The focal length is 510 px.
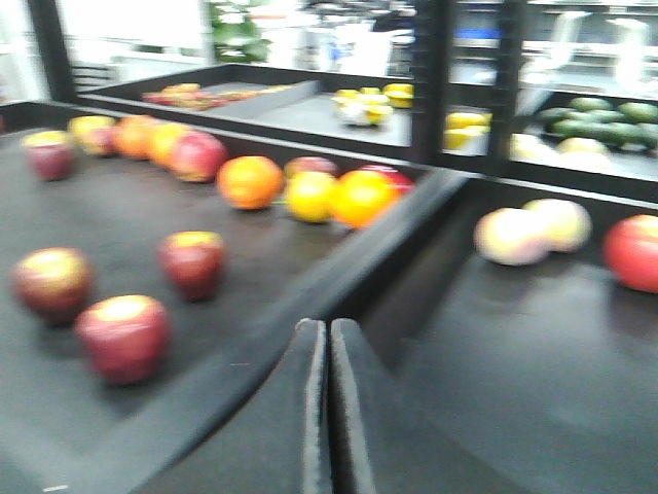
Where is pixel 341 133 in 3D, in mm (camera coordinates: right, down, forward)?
(42, -266, 1382)

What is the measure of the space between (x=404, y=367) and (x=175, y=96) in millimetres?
1424

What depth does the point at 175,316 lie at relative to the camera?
0.601 m

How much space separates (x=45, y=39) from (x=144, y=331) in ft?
3.966

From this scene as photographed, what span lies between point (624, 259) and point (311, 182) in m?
0.450

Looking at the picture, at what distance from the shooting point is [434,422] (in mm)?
451

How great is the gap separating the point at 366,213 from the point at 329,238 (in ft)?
0.230

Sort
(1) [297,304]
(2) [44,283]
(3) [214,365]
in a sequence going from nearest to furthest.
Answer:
(3) [214,365], (1) [297,304], (2) [44,283]

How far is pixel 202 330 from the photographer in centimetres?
57.5

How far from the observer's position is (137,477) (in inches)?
12.54

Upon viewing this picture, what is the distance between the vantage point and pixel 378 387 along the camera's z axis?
0.087m

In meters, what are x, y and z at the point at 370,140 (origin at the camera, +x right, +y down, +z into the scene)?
(0.092, -0.189, 1.060)

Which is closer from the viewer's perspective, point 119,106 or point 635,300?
point 635,300

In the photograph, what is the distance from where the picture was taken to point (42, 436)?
432mm

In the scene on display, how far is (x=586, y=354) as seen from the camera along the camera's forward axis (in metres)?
0.542

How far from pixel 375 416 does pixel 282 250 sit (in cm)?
68.5

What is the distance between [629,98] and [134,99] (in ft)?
4.883

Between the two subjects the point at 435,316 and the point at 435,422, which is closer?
the point at 435,422

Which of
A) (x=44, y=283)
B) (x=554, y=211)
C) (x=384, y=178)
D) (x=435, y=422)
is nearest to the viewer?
(x=435, y=422)

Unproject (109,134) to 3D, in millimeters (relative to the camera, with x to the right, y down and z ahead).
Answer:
(-489, -219, 1157)

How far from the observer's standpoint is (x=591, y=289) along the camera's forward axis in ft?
2.161

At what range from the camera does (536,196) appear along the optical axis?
2.653 feet

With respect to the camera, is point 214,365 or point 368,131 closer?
point 214,365
